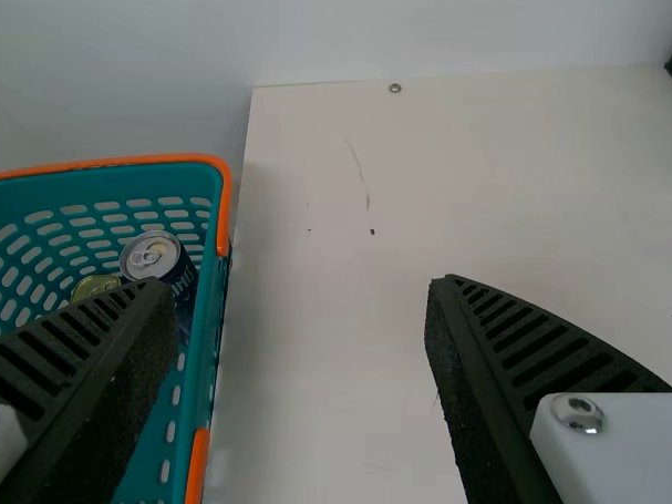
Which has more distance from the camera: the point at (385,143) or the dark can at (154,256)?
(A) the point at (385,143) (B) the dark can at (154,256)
(A)
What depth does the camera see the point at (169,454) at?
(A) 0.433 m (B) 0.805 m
(A)
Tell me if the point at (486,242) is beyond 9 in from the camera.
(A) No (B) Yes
(B)
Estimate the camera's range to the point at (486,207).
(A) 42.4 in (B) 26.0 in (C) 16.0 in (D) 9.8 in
(C)
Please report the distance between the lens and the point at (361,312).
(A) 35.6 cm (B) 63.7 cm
(A)
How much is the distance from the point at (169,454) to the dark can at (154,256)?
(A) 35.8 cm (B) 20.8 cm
(B)
